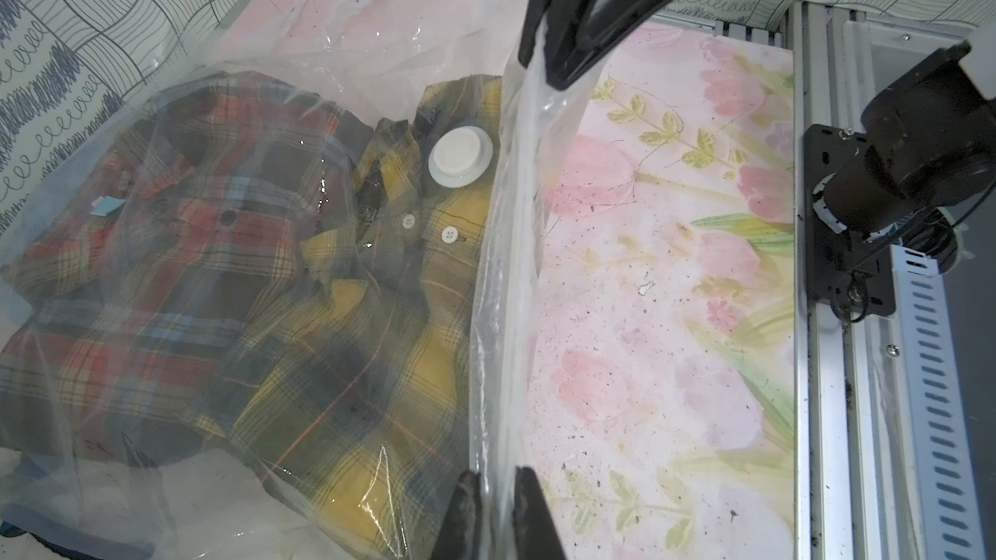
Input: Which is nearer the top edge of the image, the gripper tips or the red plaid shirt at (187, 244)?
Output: the red plaid shirt at (187, 244)
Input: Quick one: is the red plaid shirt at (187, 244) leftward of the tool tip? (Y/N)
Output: Y
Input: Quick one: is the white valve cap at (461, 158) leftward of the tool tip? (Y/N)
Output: Y
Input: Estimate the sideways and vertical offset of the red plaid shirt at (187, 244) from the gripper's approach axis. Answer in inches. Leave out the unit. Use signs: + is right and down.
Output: [-10.0, 1.5]
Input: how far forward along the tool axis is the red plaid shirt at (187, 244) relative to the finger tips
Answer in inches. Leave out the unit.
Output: 9.2
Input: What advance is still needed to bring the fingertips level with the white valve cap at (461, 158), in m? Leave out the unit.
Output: 0.243
